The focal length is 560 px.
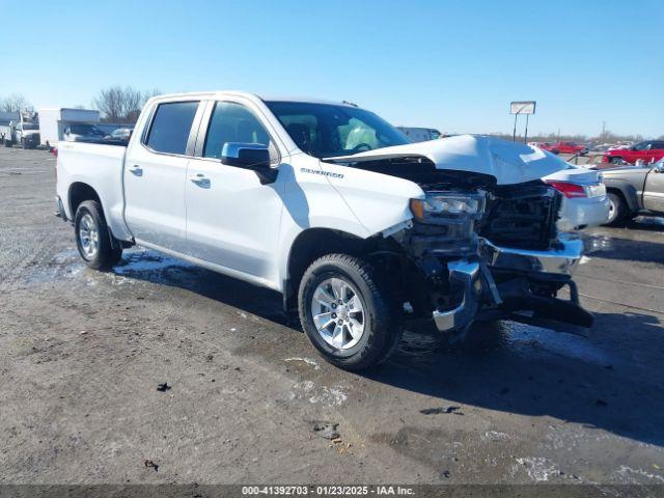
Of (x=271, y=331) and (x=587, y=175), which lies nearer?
(x=271, y=331)

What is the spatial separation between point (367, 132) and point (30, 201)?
10619mm

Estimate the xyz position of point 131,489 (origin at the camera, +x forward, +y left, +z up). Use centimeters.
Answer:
(279, 100, -120)

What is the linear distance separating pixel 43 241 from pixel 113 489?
677cm

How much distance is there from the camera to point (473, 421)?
11.5ft

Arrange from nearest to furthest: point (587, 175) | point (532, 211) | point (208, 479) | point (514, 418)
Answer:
1. point (208, 479)
2. point (514, 418)
3. point (532, 211)
4. point (587, 175)

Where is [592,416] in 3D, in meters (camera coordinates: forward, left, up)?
(3.59, -1.67, -1.08)

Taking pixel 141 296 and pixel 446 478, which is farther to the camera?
pixel 141 296

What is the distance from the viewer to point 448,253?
379cm

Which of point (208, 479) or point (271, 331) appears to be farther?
point (271, 331)

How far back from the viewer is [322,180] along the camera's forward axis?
13.3ft

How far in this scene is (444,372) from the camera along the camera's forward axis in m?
4.20

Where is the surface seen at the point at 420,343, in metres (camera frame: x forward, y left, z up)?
(4.78, -0.76, -0.81)

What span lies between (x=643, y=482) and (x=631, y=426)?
62cm

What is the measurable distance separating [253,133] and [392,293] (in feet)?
6.32

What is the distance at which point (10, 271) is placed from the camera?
22.1ft

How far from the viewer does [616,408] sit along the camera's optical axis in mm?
3699

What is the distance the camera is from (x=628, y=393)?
3.90m

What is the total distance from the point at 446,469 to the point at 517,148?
8.27 feet

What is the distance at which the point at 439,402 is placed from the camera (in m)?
3.74

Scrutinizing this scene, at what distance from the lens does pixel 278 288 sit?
4512 mm

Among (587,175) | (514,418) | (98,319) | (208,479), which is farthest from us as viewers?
(587,175)

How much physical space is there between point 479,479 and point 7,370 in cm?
334
